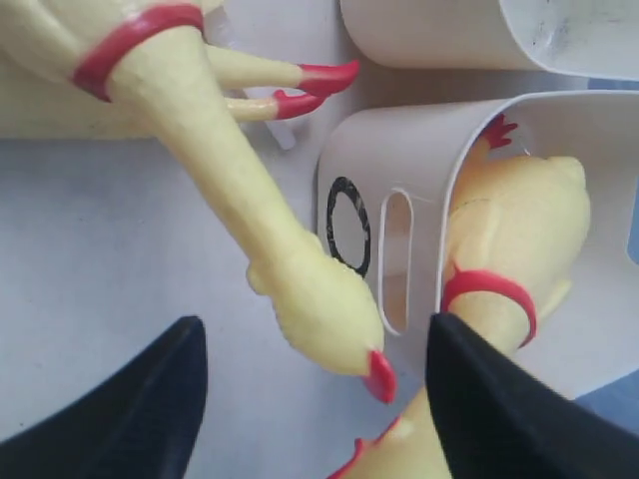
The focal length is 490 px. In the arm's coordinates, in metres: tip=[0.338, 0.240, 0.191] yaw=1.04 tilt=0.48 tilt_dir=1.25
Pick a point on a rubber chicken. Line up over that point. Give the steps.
Rubber chicken: at (136, 54)
Spot straight below the gripper: (155, 192)
Gap right in the picture ≈ -0.025 m
Gap up in the picture ≈ 0.071 m
Picture right, in the arm's axes = (cos(yaw), sin(yaw)) = (cos(1.04), sin(1.04)) = (0.506, 0.862)
Picture up, in the arm's axes = (-sin(yaw), cos(yaw)) = (-0.862, 0.506)
Move = gap right × picture right + gap up × picture up = -0.025 × (0.506, 0.862) + 0.071 × (-0.862, 0.506) = (-0.074, 0.014) m
New position = tip + move = (0.338, 0.240) + (-0.074, 0.014) = (0.264, 0.254) m
Distance to move = √((-0.074)² + 0.014²) = 0.075 m
Lined up before moving (within 0.02 m)? 0.075 ≥ 0.02, so no
